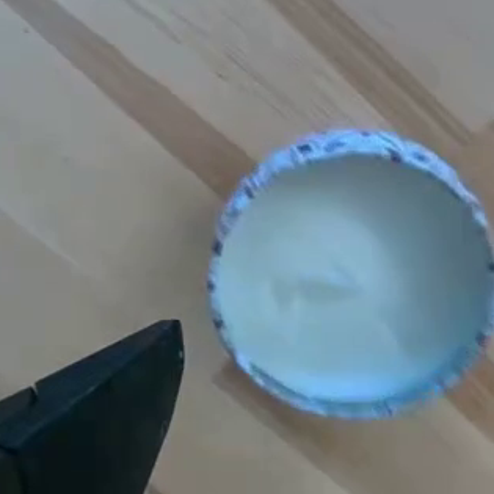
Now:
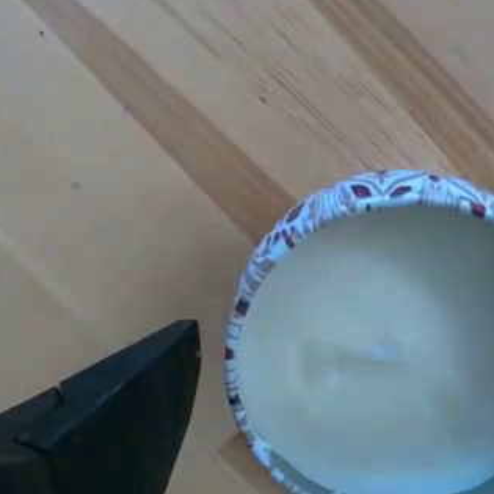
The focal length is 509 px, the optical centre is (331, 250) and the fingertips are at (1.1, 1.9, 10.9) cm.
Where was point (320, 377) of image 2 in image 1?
[291, 303]
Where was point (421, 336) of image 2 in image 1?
[366, 265]
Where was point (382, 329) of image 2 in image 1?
[334, 260]
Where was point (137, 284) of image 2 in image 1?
[128, 241]
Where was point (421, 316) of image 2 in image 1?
[360, 246]
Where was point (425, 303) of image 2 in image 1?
[362, 235]
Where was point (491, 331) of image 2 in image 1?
[417, 254]
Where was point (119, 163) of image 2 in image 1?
[103, 140]
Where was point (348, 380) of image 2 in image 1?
[314, 305]
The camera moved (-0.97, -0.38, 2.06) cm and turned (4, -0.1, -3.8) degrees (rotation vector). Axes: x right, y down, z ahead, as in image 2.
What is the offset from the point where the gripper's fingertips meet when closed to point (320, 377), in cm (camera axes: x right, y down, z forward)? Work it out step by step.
Same point in image 1: (291, 303)
Lens distortion: small
With the camera's turn undone = (291, 303) rotated by (-4, 0.1, 3.8) degrees = (287, 336)
Parallax in y = 336 − 377 = -41 px
Pixels from centre = 336 − 250 = 86 px
Depth = (focal length × move down − pixels from centre × move ahead) / parallax = (509 × (-0.38) − 86 × 2.06) / (-41) = (-193.42 − 177.16) / (-41) = -370.58 / (-41) = 9.0 cm
Right of the camera = (x − centre x) × depth / focal length = (320 − 331) × 9.0 / 509 = -0.2 cm
Down from the camera = (y − centre y) × depth / focal length = (377 − 250) × 9.0 / 509 = 2.2 cm
Offset = (right, down, depth) − fingertips = (-0.2, 2.2, 9.0) − (1.1, 1.9, 10.9) = (-1.3, 0.3, -1.9) cm
Between the fingers? yes
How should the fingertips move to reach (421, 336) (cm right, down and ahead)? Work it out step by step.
Same point in image 1: (366, 265)
Lens distortion: small
With the camera's turn undone = (366, 265) rotated by (-4, 0.1, 3.8) degrees = (365, 303)
Parallax in x = 365 − 421 = -56 px
Pixels from centre = 365 − 331 = 34 px
Depth = (focal length × move right − pixels from centre × move ahead) / parallax = (509 × (-0.97) − 34 × 2.06) / (-56) = (-493.73 − 70.04) / (-56) = -563.77 / (-56) = 10.1 cm
Right of the camera = (x − centre x) × depth / focal length = (421 − 331) × 10.1 / 509 = 1.8 cm
Down from the camera = (y − centre y) × depth / focal length = (336 − 250) × 10.1 / 509 = 1.7 cm
Offset = (right, down, depth) − fingertips = (1.8, 1.7, 10.1) − (1.1, 1.9, 10.9) = (0.7, -0.2, -0.8) cm
Between the fingers? yes
